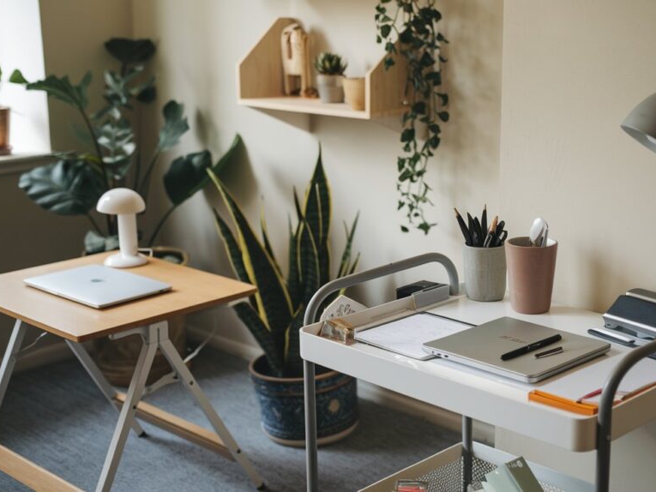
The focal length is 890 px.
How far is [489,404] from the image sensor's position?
1.61 meters

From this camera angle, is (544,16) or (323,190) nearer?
(544,16)

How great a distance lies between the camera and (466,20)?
2.68 metres

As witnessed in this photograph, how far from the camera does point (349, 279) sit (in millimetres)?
2035

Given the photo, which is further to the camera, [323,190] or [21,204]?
[21,204]

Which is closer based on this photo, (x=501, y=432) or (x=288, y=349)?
(x=501, y=432)

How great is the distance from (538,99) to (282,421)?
1.45 metres

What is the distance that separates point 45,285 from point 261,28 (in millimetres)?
1337

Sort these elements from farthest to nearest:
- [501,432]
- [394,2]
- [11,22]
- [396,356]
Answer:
[11,22] → [394,2] → [501,432] → [396,356]

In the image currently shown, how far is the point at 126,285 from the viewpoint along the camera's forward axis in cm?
253

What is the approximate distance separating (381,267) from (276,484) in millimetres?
1011

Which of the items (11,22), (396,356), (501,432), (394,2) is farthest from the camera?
(11,22)

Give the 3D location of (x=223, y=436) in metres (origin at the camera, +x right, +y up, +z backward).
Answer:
(-0.32, -0.58, -2.70)

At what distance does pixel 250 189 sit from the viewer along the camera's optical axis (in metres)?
3.57

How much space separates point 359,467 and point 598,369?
1.30 meters

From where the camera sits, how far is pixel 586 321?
6.63 feet

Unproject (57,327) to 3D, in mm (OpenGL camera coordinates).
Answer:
(-673, -203, -2232)

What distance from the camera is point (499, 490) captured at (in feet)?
6.30

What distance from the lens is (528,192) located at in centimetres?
221

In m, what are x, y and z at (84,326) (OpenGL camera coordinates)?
(-0.61, -0.20, -2.24)

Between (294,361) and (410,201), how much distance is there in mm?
680

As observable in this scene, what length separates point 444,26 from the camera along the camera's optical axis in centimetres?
275

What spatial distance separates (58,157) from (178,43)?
68cm
